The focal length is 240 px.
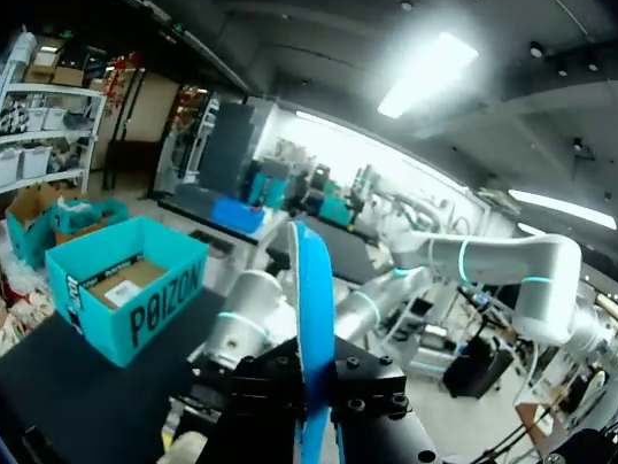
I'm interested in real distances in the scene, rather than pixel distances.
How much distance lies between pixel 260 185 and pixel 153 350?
1.62 meters

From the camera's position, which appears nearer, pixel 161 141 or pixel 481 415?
pixel 481 415

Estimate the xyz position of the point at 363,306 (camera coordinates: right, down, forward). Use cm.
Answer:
(11.7, 15.8, 49.4)

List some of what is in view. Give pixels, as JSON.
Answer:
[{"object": "teal shoebox", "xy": [128, 301]}, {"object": "insole", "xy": [313, 314]}]

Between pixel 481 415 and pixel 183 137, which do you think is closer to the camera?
pixel 481 415

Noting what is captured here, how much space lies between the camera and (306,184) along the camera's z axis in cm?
430.7

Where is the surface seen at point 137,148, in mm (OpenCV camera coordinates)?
(-3019, -1525, 3316)

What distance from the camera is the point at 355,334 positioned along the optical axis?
45.8 cm

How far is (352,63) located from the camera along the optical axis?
9.494 feet

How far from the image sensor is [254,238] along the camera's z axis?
142.2 cm

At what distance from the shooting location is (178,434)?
0.24 meters

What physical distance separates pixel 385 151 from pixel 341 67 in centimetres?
197.8

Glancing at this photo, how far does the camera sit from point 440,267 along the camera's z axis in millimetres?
505

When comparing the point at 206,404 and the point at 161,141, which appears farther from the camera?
the point at 161,141

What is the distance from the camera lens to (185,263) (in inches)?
21.99

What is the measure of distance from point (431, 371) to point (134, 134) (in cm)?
517.1

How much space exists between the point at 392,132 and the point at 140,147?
4.76 meters

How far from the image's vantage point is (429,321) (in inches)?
76.88
